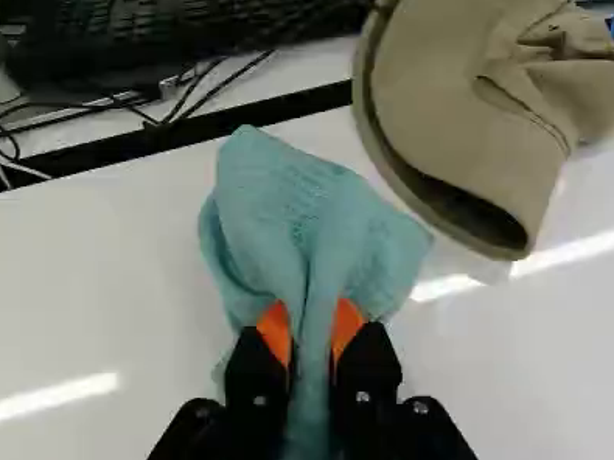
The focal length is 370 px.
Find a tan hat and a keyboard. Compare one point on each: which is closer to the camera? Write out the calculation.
Tan hat: at (485, 73), depth ≈ 27.5 cm
Keyboard: at (237, 14), depth ≈ 33.2 cm
Compare the depths: 27.5 < 33.2
Answer: tan hat
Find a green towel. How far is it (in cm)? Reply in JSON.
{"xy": [296, 229], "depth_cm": 15.9}
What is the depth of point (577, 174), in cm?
26.4
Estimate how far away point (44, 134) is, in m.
0.308
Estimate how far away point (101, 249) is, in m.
0.252
